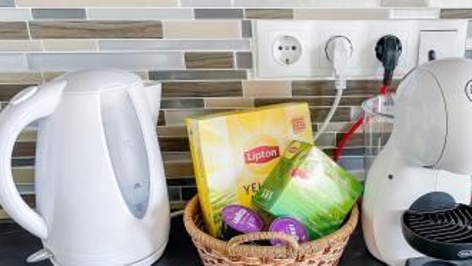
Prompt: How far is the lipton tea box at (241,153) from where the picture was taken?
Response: approx. 0.904 m

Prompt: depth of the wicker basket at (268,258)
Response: approx. 0.821 m

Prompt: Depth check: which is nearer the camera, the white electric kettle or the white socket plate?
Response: the white electric kettle

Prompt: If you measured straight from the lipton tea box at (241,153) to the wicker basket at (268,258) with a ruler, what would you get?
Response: approx. 0.151 m

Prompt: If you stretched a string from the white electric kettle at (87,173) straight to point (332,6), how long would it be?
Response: approx. 0.378 m

